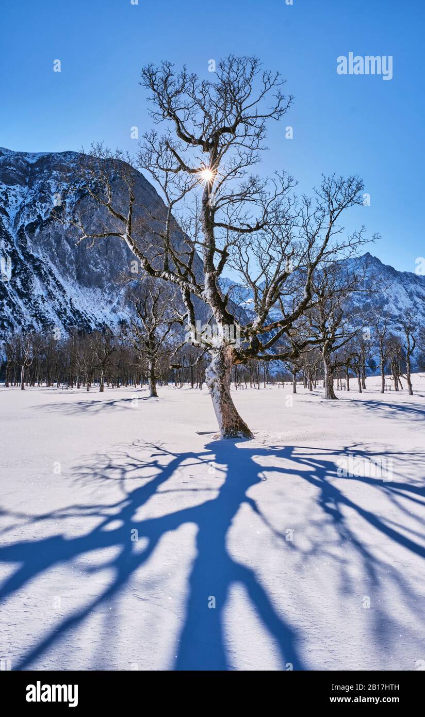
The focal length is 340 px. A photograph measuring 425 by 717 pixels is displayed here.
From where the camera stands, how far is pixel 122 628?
7.03 feet

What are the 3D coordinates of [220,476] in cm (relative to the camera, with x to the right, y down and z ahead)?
(14, 203, 575)

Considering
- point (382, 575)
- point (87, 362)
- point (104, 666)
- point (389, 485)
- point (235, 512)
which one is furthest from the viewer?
point (87, 362)

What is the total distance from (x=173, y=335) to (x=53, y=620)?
25.7 meters

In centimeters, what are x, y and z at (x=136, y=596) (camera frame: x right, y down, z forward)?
(-56, 178, 251)

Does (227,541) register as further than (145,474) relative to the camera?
No

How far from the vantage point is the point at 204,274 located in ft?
37.7

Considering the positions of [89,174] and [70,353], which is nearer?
[89,174]

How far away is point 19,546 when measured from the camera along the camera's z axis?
3227 millimetres

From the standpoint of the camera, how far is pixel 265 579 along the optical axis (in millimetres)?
2771

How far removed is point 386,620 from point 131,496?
3350 mm

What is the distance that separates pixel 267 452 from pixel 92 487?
4165 mm

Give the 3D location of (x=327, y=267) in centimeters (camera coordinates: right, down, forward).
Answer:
(758, -602, 2216)

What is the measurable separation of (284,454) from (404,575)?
4680mm

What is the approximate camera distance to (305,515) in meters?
4.14

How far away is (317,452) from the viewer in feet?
25.4

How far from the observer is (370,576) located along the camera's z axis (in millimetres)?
2838

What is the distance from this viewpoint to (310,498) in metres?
4.71

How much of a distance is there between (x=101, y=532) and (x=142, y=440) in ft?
18.7

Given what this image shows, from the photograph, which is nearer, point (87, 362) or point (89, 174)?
point (89, 174)

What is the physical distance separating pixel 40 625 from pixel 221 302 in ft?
31.9

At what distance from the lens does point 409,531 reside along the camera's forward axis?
3.71 meters

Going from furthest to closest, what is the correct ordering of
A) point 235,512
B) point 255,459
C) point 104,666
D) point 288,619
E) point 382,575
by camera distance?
1. point 255,459
2. point 235,512
3. point 382,575
4. point 288,619
5. point 104,666
